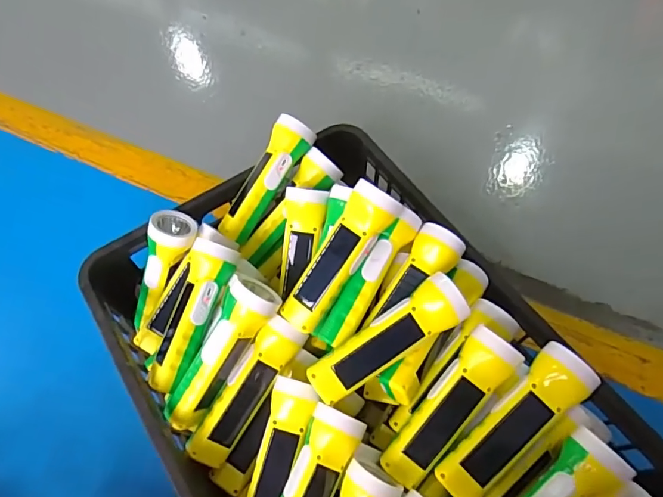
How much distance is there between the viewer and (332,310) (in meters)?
0.479

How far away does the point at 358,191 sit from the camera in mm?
459

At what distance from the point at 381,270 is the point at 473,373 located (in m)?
0.136

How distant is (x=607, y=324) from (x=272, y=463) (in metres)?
0.481

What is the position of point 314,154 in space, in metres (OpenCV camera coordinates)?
(-0.021, -0.116, 0.560)

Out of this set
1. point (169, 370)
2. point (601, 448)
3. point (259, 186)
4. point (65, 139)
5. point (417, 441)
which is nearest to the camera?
point (601, 448)

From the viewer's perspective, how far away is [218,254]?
0.499 m

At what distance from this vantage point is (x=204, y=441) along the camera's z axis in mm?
465

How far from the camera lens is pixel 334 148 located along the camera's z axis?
640 millimetres

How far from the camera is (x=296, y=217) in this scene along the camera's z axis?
20.73 inches

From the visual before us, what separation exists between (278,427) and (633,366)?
470 millimetres

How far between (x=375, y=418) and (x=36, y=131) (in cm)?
80.5

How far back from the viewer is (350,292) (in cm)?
47.6

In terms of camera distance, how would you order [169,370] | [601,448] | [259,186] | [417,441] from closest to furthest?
[601,448]
[417,441]
[169,370]
[259,186]

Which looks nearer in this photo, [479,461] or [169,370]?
[479,461]

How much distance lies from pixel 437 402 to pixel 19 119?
896mm

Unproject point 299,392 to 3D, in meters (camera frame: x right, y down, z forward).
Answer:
(-0.033, 0.148, 0.466)

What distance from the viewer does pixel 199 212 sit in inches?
23.46

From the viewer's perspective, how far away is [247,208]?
55.7 cm

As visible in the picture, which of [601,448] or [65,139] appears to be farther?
[65,139]

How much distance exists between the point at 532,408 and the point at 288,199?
1.079ft

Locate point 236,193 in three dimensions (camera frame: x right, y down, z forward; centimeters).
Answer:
(-12.2, -7.1, 58.8)

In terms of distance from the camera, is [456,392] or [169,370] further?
[169,370]
